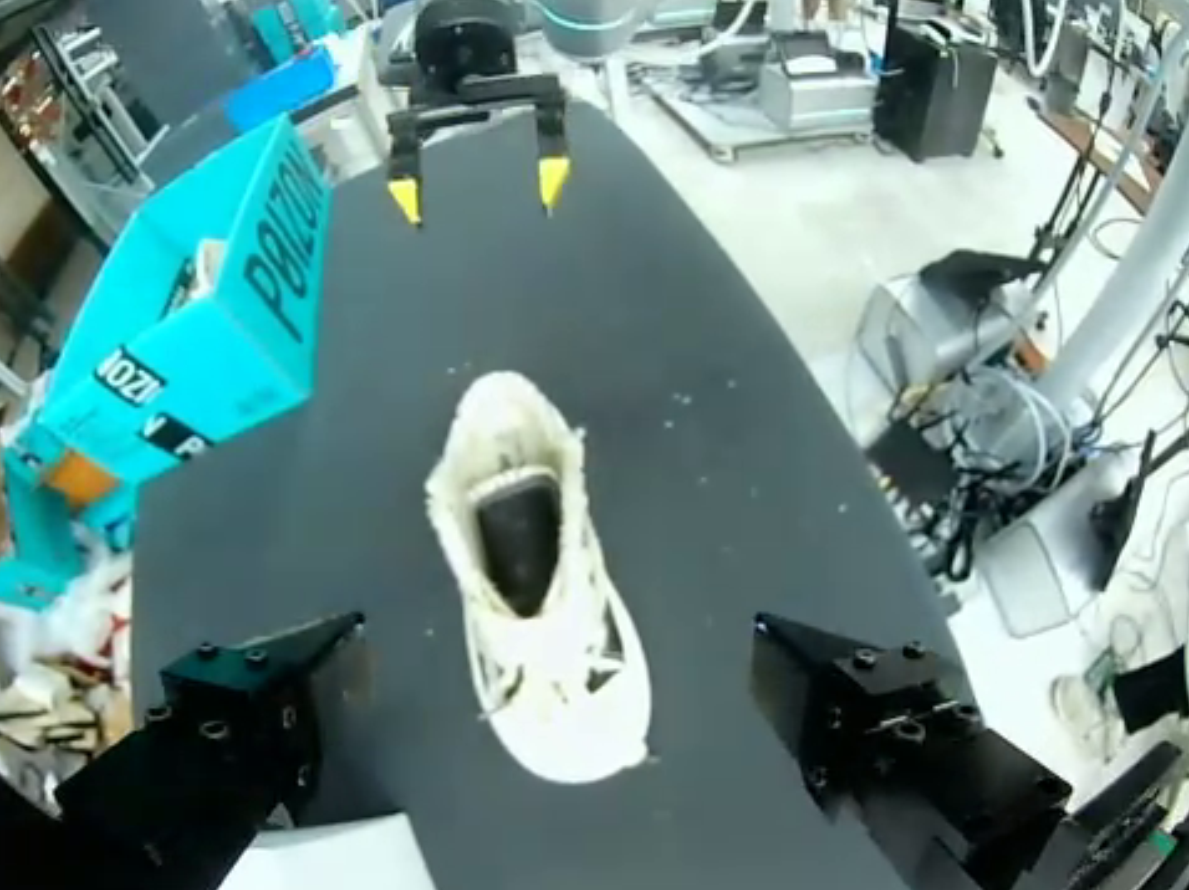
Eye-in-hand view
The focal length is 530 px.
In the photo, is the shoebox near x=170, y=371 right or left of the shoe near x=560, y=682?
left
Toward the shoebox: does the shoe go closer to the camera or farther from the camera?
farther
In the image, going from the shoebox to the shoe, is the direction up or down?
down
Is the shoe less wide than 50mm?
no
